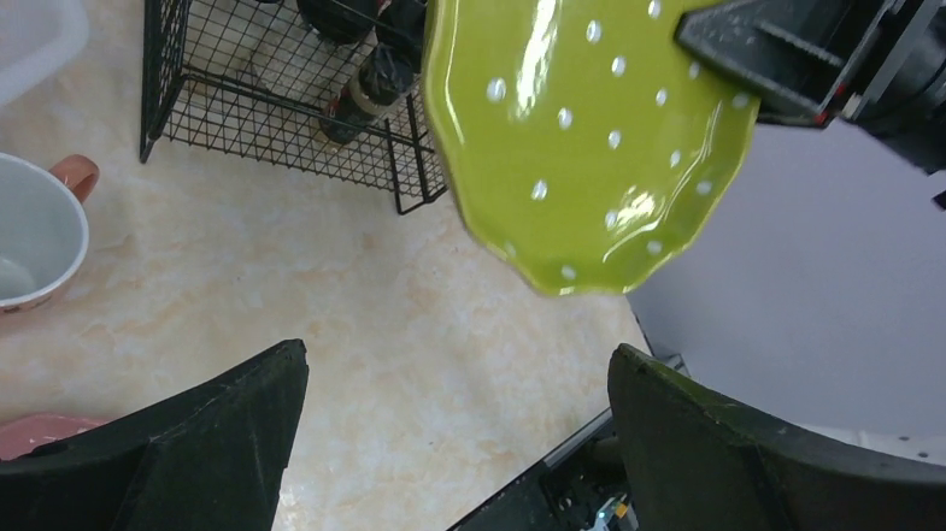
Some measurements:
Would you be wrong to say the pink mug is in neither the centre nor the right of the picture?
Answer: no
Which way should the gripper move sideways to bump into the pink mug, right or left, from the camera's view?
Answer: left
